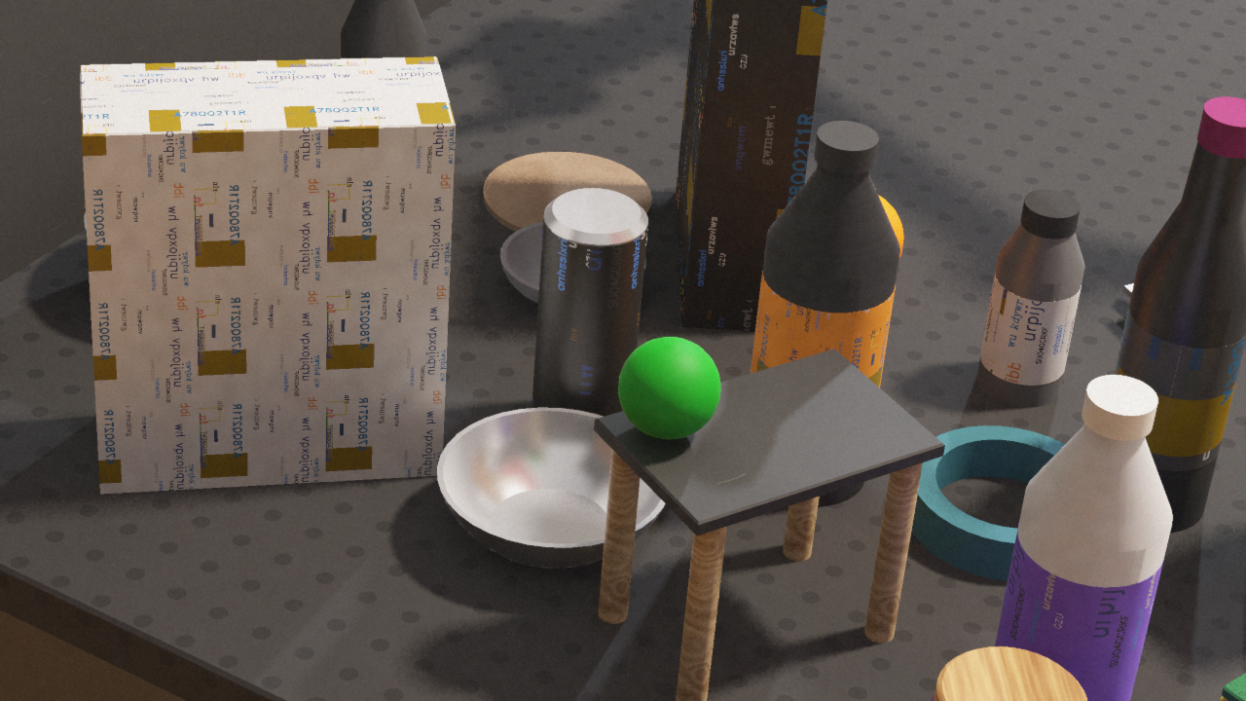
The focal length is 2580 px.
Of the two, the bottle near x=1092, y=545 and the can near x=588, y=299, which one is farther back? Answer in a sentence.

When the bottle near x=1092, y=545 and the can near x=588, y=299 are compared by camera distance, the farther is the can.

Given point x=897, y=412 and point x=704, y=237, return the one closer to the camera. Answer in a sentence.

Comparing point x=897, y=412 and point x=704, y=237, the smaller distance from the camera belongs to point x=897, y=412.

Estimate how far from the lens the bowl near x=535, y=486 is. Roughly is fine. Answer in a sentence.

From the lens, the bowl near x=535, y=486 is about 1.3 m away.

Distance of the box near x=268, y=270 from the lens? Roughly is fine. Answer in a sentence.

The distance from the camera to the box near x=268, y=270 is 1.2 m.

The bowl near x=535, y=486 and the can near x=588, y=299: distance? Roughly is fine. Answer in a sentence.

A string stretched from the bowl near x=535, y=486 to the can near x=588, y=299 would measure 0.1 m.

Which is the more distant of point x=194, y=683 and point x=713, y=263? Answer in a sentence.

Checking point x=194, y=683 against point x=713, y=263, the farther from the camera turns out to be point x=713, y=263.

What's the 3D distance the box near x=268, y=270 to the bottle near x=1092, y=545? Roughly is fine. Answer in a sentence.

The distance of the box near x=268, y=270 from the bottle near x=1092, y=545 is about 0.4 m.

